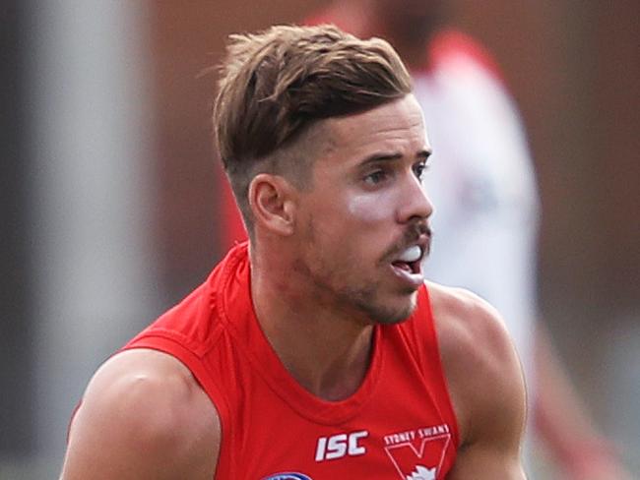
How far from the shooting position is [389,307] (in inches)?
336

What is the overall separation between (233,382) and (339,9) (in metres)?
4.97

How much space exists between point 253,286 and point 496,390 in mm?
572

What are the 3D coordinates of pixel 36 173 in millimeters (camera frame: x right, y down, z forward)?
(-1352, -317, 20281)

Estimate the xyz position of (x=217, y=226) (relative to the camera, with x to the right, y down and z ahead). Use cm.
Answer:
(-52, -7, 2139)

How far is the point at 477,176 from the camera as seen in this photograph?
13164 mm

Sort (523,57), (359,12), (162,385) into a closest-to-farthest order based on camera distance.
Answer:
(162,385)
(359,12)
(523,57)

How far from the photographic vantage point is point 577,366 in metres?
22.6

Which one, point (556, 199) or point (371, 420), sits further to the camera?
point (556, 199)

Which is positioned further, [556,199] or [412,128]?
[556,199]

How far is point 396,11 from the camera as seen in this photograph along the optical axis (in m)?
12.8

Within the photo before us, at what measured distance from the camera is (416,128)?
8578 mm

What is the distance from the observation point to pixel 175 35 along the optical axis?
21328 millimetres

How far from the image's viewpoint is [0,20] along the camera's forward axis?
2020cm

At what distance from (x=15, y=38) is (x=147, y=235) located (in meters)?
1.34

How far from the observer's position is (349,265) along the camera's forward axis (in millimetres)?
8594

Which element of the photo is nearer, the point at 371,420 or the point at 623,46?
the point at 371,420

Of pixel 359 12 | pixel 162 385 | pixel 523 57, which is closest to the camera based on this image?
pixel 162 385

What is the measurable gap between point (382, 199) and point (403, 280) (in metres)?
0.17

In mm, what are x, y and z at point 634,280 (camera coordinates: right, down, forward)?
(1748, 227, 23594)

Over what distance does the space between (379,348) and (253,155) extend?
556mm

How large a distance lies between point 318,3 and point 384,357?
40.9 feet

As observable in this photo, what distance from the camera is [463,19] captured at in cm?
2212
